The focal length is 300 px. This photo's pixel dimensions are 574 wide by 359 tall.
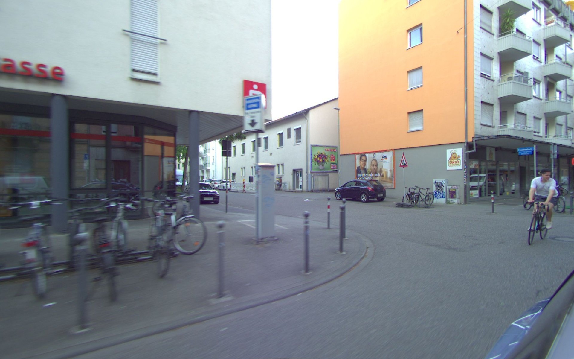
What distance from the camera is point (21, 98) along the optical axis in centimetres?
739

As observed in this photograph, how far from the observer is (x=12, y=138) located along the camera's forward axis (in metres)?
8.11

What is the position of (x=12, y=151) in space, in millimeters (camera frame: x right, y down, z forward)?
(-7334, -629, 8047)

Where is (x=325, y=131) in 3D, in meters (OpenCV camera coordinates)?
(4.64, -4.67, 32.63)

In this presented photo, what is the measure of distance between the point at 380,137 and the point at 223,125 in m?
14.5

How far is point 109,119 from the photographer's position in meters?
8.98

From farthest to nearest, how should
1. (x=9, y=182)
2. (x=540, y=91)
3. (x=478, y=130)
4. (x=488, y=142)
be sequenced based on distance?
1. (x=540, y=91)
2. (x=488, y=142)
3. (x=478, y=130)
4. (x=9, y=182)

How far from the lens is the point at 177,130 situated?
12.3 metres

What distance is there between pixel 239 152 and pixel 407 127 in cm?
3280

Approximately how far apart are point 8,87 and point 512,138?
21.6 meters

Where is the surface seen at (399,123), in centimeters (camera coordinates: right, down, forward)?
(819, -354, 2091)

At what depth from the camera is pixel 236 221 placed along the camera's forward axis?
361 inches

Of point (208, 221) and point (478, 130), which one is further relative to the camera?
point (478, 130)

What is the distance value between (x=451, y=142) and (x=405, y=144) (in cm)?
314

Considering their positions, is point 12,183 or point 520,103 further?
point 520,103

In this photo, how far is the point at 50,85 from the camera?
6.87 meters

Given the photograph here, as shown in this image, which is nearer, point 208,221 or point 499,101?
point 208,221

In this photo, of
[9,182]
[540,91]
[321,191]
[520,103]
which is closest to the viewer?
[9,182]

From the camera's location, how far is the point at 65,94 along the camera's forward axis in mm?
7033

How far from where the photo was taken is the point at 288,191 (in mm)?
33081

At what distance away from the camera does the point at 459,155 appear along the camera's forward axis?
690 inches

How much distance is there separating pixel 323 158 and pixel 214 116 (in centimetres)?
2355

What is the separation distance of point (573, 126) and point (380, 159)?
63.0 feet
